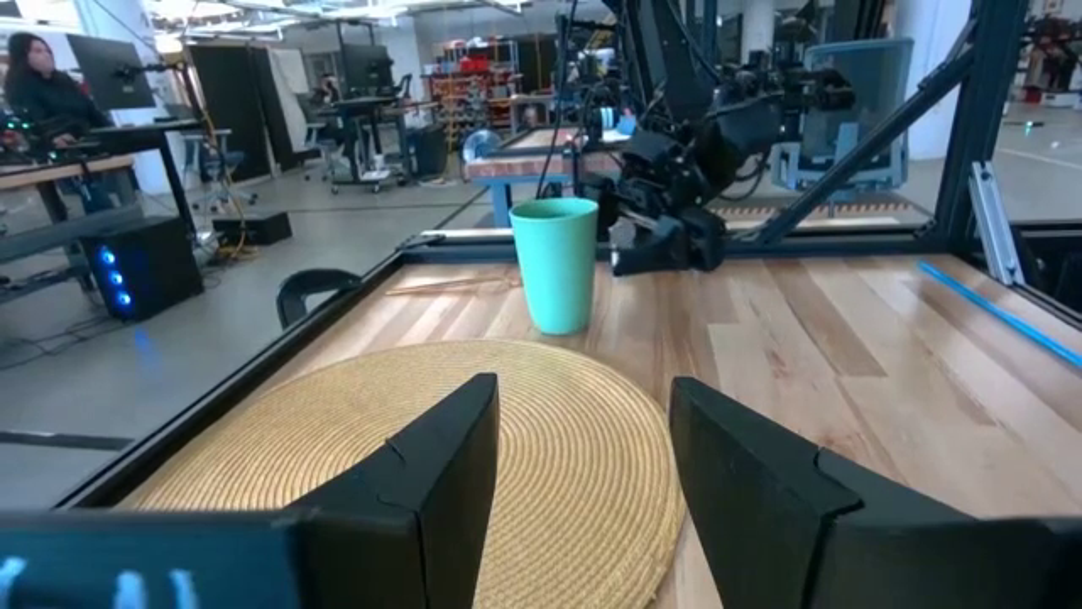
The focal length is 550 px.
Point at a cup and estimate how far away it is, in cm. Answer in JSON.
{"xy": [553, 222], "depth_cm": 49.3}
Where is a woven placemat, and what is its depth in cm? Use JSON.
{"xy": [587, 508], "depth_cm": 32.4}
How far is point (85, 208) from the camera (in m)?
3.036
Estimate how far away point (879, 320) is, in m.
0.524
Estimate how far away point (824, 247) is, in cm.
69.6
